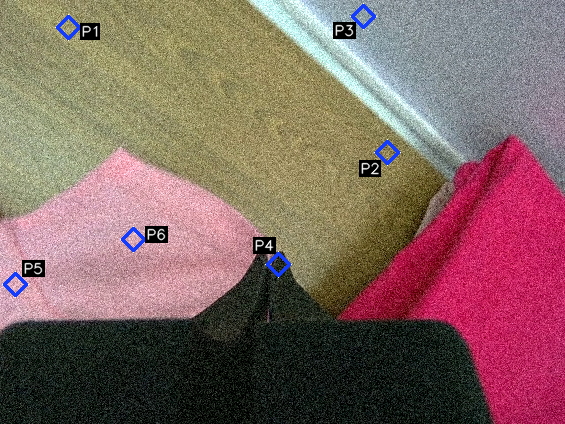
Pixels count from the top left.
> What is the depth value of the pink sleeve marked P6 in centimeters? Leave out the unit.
21.9
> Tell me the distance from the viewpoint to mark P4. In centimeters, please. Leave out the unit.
13.4
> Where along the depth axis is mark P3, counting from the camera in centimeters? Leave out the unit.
24.5
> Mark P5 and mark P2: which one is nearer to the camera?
mark P5
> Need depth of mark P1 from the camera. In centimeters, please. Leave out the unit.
21.6
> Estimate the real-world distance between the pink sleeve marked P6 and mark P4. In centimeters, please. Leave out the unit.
12.7
